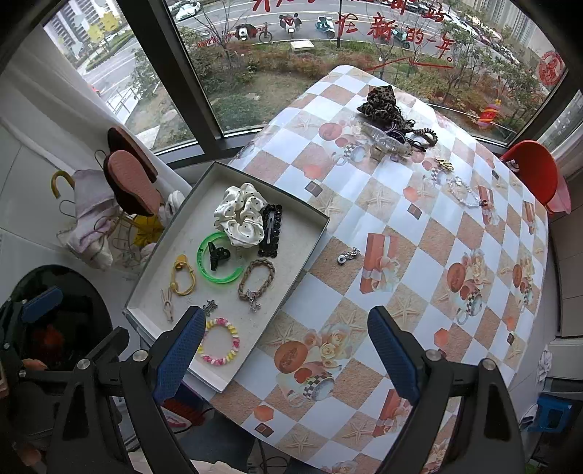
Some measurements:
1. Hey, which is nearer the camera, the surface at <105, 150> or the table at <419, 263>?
It looks like the table at <419, 263> is nearer.
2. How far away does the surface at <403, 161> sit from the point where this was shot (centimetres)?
36.1 cm, roughly.
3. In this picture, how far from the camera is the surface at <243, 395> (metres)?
Around 0.285 m.
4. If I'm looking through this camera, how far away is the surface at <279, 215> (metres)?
Somewhere near 0.338 m.
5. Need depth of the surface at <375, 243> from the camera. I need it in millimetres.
It's roughly 328 mm from the lens.
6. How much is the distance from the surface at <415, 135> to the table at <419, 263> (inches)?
The distance is about 11.0 in.
